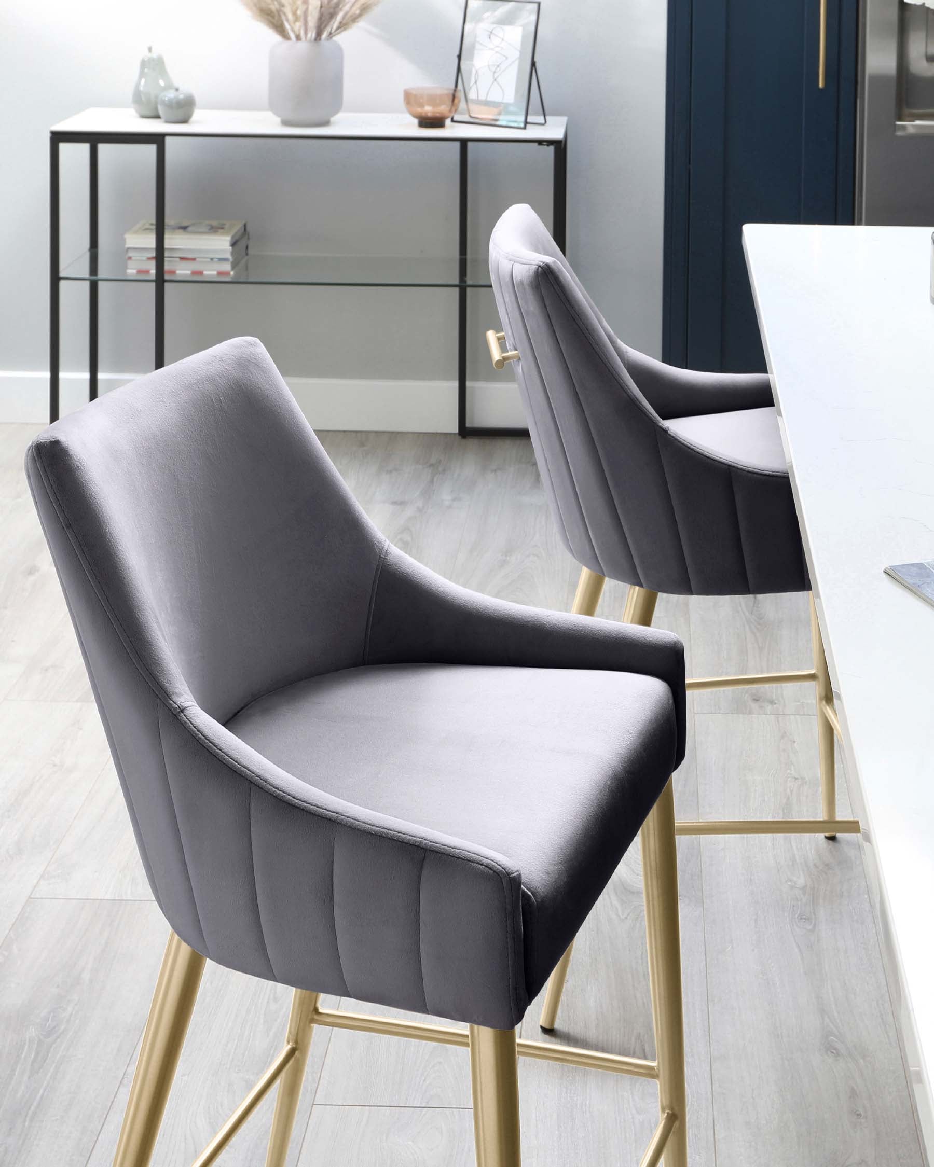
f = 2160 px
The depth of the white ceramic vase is fourteen feet.
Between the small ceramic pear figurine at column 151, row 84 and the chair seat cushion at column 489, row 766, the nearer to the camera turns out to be the chair seat cushion.
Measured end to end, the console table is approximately four feet.
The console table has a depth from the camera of fifteen feet.
